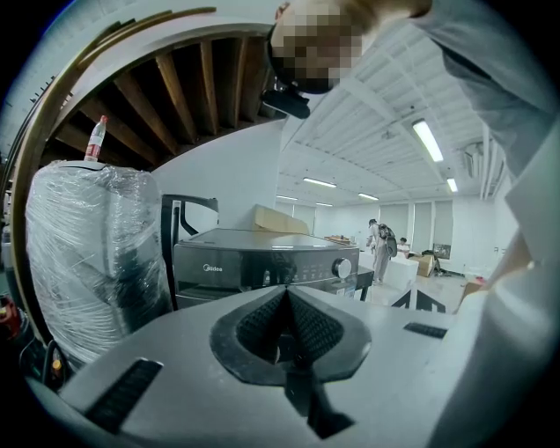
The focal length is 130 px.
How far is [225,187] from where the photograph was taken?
1568mm

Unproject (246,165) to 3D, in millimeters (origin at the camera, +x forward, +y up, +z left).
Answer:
(1624, 769, 444)

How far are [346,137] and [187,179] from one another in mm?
2661

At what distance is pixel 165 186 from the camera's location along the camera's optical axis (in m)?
1.289

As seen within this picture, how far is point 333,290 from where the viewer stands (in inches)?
15.26

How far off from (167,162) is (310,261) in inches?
74.86

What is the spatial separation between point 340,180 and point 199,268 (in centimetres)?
471.4

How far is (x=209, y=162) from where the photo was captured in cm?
144.3

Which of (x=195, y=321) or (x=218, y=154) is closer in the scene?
(x=195, y=321)

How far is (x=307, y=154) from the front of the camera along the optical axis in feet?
9.165

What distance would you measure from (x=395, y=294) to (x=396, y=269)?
22.00 inches

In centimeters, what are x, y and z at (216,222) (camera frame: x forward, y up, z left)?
(122.7, 1.7, 62.2)

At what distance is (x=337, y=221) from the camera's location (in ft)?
19.752

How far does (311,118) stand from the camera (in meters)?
1.504

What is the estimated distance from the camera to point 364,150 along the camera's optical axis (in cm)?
230.6

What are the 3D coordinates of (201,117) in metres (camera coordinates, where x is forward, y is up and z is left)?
(1.033, 1.094, 0.817)

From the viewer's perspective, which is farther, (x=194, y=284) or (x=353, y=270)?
(x=353, y=270)

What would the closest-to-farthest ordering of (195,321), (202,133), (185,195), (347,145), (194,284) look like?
(195,321) → (194,284) → (185,195) → (202,133) → (347,145)

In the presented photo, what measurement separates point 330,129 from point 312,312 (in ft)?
8.774

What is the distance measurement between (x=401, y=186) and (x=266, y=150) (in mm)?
4711

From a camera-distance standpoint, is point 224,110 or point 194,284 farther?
point 224,110

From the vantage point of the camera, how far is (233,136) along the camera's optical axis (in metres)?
1.496

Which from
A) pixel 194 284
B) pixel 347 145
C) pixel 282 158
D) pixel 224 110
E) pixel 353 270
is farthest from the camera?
pixel 282 158
